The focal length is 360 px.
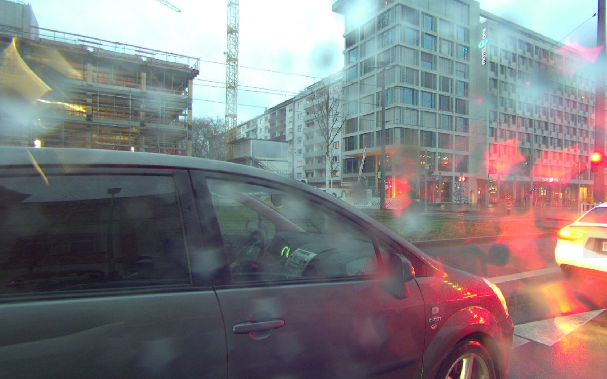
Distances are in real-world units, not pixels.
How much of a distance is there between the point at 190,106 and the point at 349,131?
30.8 meters

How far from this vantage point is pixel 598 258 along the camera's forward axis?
205 inches

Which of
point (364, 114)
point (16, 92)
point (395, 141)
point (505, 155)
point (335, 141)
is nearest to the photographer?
point (16, 92)

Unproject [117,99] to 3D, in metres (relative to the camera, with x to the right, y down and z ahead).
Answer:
(-23.16, -10.72, 44.13)

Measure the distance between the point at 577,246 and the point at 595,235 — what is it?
314 mm

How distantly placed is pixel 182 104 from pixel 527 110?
6430 cm

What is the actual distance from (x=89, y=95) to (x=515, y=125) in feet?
230

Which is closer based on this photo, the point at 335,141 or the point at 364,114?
the point at 364,114

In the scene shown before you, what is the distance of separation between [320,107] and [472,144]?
61080 millimetres

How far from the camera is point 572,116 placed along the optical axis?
7923 cm

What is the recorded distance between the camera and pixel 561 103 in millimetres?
77146

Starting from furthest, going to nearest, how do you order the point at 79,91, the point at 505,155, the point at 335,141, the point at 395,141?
1. the point at 335,141
2. the point at 505,155
3. the point at 395,141
4. the point at 79,91

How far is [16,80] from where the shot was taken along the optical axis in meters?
35.5

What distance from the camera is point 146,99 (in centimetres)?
4346

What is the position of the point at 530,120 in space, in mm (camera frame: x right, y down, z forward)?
(44519, -12989, 70479)

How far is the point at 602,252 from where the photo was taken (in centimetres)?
521

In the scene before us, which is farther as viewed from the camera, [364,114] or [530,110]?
[530,110]

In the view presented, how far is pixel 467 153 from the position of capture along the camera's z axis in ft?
210

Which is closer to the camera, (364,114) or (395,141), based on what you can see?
(395,141)

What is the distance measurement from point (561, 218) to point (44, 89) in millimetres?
48845

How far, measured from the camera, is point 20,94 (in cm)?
3474

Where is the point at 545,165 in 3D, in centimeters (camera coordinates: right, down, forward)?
(4929, -474, 7345)

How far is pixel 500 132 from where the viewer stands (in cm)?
6616
